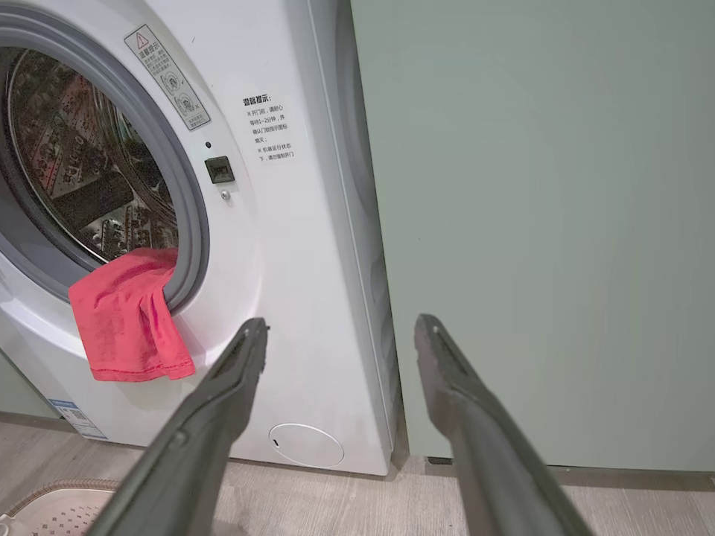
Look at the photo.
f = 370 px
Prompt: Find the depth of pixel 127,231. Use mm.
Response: 651 mm.

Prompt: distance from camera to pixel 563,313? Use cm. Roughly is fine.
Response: 33 cm.

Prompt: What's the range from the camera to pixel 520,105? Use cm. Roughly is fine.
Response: 24 cm.

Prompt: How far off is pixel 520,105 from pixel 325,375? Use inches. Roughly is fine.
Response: 13 in.

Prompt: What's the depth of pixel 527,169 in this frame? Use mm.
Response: 265 mm.

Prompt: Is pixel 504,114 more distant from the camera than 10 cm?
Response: Yes.

